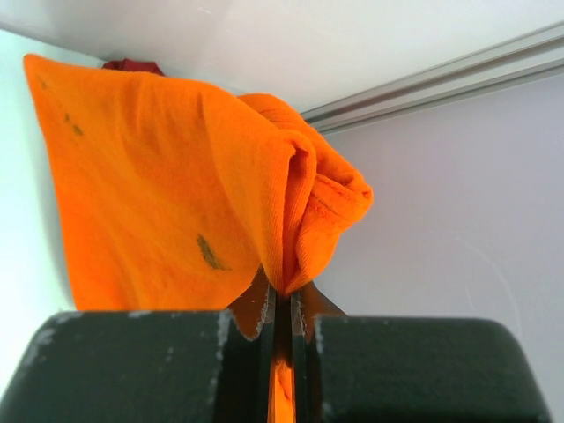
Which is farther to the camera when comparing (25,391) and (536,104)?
(536,104)

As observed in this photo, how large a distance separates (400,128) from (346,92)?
8.9 cm

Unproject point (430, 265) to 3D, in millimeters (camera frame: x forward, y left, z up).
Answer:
(369, -160, -60)

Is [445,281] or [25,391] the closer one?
[25,391]

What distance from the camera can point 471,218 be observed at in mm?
336

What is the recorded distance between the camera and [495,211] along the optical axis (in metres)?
0.320

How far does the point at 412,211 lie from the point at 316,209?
291 millimetres

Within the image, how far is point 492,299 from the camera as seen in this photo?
0.325m

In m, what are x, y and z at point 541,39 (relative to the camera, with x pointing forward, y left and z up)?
(0.285, -0.217, 0.144)

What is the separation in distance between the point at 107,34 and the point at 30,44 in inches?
2.60

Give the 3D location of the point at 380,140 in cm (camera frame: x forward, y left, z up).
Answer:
(40.8, -11.5, 8.4)

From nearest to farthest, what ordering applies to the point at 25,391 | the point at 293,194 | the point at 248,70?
the point at 25,391
the point at 293,194
the point at 248,70

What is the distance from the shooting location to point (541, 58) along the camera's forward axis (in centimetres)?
28.7

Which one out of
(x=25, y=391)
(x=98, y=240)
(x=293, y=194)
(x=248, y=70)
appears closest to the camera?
(x=25, y=391)

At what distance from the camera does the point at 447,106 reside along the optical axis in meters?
0.348

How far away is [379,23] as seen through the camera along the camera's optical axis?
0.980 ft

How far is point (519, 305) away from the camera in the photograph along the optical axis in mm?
308

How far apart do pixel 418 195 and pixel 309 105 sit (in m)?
0.209

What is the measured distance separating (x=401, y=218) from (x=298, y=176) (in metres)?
0.303

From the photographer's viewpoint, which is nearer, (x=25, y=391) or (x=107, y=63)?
(x=25, y=391)

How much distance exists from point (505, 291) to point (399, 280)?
110 mm

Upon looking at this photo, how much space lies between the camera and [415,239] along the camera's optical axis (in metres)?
0.381

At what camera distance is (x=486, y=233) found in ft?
1.071
